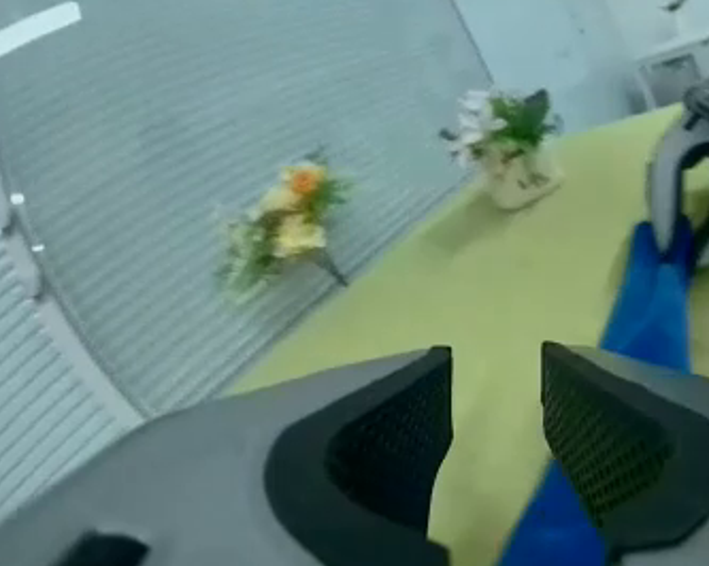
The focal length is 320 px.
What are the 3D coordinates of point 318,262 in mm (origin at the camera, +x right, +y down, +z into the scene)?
(-63, -34, 596)

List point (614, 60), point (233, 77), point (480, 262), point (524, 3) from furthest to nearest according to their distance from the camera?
point (614, 60) → point (524, 3) → point (233, 77) → point (480, 262)

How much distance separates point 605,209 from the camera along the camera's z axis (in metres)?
0.285

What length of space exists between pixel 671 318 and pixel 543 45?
1371 mm

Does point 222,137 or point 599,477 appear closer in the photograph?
point 599,477

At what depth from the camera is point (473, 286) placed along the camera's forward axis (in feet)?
1.159

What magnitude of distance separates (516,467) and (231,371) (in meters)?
0.474

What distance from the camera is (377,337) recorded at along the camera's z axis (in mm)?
397

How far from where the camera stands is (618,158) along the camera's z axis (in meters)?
0.351

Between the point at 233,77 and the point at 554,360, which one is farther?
the point at 233,77

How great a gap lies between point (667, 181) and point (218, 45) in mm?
673

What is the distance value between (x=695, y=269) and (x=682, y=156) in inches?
3.39

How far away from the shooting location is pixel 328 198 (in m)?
0.514

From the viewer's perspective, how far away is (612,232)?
251 millimetres

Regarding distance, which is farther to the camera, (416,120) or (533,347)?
(416,120)

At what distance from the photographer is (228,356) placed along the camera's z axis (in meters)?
0.551

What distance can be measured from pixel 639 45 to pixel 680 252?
284.3 centimetres

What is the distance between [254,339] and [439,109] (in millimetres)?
634

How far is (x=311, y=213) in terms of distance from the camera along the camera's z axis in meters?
0.512

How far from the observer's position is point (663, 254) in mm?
157

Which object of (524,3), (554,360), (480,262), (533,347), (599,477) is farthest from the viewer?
(524,3)

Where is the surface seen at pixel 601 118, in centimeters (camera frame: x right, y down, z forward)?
(122.7, -81.5, 116.0)

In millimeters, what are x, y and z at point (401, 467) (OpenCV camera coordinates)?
(10, 56, 99)
